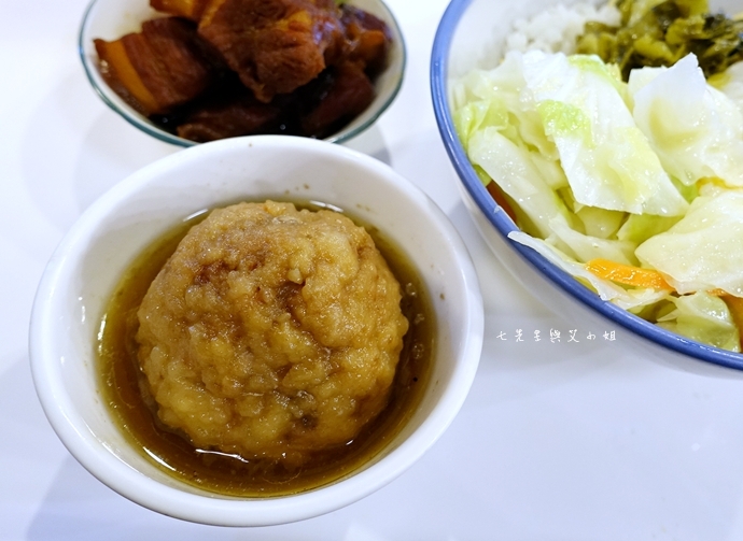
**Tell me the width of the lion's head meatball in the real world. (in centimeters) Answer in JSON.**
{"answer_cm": 6.7}

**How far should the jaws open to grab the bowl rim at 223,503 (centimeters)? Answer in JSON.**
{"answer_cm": 10.7}

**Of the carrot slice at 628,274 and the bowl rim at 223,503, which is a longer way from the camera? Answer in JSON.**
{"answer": "carrot slice"}

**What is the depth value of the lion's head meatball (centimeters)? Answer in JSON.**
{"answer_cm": 20.0}

